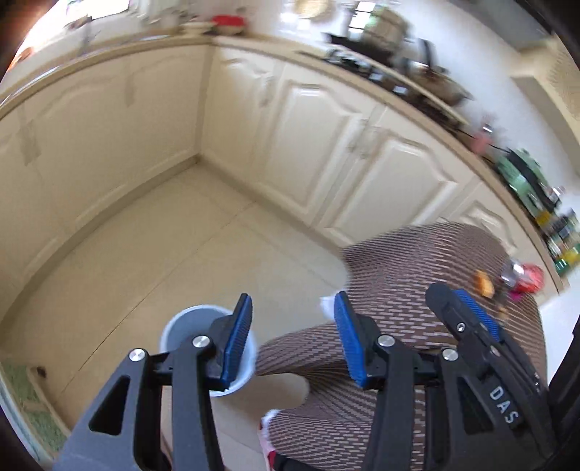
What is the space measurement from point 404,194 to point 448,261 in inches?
22.60

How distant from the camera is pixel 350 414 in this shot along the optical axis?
23.0 cm

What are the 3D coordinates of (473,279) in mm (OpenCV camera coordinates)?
(262, 54, 240)

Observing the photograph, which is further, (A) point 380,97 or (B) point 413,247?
(A) point 380,97

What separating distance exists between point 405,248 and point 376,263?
3.68 inches

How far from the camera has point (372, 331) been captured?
90 mm

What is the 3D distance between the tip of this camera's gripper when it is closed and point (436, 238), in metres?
0.271

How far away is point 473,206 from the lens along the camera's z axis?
595 millimetres

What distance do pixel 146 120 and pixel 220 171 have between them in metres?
0.556

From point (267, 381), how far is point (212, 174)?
113.9 centimetres

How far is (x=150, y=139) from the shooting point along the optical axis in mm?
807

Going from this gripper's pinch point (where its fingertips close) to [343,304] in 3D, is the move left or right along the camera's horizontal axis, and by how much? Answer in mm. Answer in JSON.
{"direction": "right", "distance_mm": 27}

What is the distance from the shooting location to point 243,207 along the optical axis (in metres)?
1.158

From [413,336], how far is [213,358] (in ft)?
0.660

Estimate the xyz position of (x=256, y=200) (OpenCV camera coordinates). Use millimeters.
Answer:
(-195, -229, 1207)

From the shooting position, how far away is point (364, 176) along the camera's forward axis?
788 millimetres

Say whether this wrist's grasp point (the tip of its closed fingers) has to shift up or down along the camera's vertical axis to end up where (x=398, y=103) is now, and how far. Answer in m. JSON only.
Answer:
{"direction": "up", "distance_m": 0.473}

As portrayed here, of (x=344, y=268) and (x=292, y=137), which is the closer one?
(x=292, y=137)

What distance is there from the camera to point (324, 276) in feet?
3.456

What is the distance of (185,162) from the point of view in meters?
1.156

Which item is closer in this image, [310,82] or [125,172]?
[310,82]

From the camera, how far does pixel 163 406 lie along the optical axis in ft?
1.699

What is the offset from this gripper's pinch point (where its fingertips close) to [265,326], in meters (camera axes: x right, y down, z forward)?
(-0.105, 0.296, 0.699)

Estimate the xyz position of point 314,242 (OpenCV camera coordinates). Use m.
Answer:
(0.115, 0.002, 1.157)

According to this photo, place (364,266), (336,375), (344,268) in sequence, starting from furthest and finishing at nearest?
(344,268)
(364,266)
(336,375)

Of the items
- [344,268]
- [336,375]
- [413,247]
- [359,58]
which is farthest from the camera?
[344,268]

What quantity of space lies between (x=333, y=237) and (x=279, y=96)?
2.238 ft
